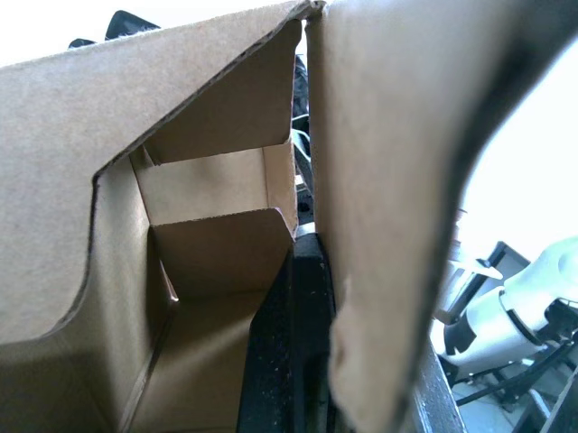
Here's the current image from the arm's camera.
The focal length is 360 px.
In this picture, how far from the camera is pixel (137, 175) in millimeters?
128
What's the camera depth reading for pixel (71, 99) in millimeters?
51
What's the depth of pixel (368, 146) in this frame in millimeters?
62
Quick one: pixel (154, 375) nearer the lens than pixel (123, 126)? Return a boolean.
false
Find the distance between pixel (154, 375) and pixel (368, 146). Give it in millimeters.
98
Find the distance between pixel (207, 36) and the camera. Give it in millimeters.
53
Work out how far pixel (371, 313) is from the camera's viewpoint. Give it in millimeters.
61
